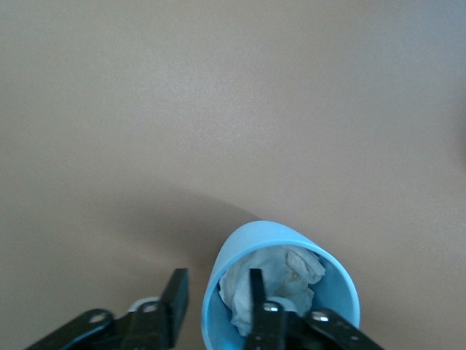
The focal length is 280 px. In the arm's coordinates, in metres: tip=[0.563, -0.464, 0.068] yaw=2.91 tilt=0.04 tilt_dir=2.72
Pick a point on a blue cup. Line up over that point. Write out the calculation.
Blue cup: pixel (336, 292)
Spot straight below the gripper: (219, 256)
Gap right in the picture ~ 0.069 m
Gap up in the picture ~ -0.006 m
Picture right, in the arm's axes = (cos(yaw), sin(yaw)) = (cos(2.91), sin(2.91)) = (-0.973, 0.230)
Picture up, in the arm's axes = (-sin(yaw), cos(yaw)) = (-0.230, -0.973)
Move = gap right * picture right + gap up * picture up = 0.069 * (-0.973, 0.230) + (-0.006) * (-0.230, -0.973) = (-0.066, 0.022) m
Goal = tip + move = (0.563, -0.464) + (-0.066, 0.022) = (0.497, -0.442) m
Length of the move = sqrt((-0.066)**2 + 0.022**2) = 0.070 m
Lined up before moving (within 0.02 m)? 0.070 >= 0.02, so no
